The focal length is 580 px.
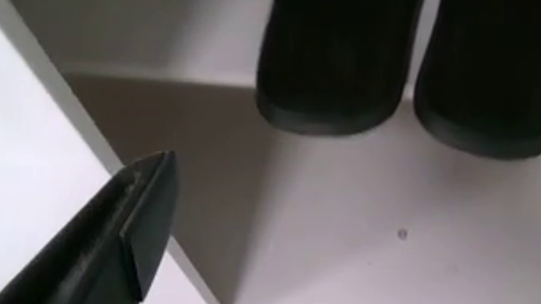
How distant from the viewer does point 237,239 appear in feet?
1.631

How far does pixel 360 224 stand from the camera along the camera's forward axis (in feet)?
1.570

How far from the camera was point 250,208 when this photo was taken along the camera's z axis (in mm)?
509

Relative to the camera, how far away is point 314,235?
48.3cm

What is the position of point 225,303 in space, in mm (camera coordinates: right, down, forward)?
(-36, 123, 474)

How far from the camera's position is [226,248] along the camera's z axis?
0.496 m

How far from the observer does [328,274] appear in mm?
467

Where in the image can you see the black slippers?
(515,25)

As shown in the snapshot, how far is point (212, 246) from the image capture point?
49.9cm

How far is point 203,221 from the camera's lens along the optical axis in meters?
0.515

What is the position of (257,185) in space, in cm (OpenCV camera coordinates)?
(-1.0, 3.0, 51.8)
